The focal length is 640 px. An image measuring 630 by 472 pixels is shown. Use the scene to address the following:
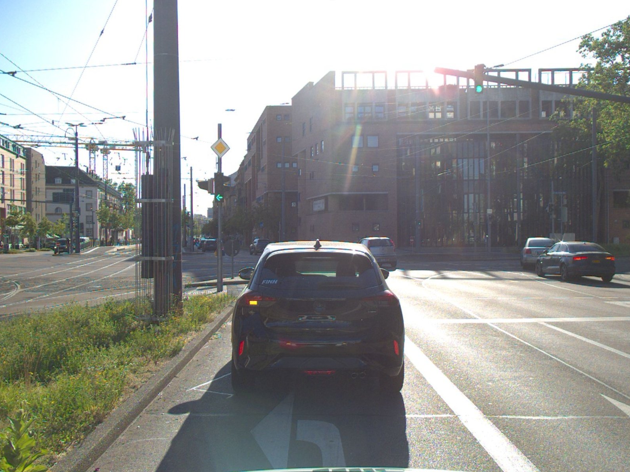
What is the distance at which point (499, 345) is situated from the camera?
898 centimetres

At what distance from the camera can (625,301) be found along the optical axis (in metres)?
15.2

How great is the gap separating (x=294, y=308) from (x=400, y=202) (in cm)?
7004

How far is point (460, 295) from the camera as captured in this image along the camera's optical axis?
16.8 meters

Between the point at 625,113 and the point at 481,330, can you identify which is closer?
the point at 481,330

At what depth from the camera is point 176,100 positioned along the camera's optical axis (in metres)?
10.9

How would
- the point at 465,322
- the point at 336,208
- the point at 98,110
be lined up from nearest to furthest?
the point at 465,322, the point at 98,110, the point at 336,208

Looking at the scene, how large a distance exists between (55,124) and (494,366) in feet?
64.3

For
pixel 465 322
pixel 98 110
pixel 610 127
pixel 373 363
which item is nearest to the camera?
pixel 373 363

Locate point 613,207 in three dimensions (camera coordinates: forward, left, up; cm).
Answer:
(7340, -3486, 317)

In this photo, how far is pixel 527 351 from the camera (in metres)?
8.47

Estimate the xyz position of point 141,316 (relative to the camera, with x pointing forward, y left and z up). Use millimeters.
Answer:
(10566, 2870, -1270)

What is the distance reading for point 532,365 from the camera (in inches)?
302

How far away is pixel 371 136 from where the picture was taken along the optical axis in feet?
245

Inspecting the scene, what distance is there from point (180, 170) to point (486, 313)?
659 centimetres

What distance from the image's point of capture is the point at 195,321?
10.4 m

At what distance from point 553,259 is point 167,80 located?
60.4 ft

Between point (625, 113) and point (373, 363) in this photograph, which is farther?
point (625, 113)

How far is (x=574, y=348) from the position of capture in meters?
8.70

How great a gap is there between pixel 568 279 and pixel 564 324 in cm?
1310

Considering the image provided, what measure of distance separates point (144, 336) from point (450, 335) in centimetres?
456

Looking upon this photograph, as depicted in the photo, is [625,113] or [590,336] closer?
[590,336]

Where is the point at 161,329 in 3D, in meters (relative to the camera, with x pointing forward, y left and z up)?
(8.84, 2.12, -1.23)
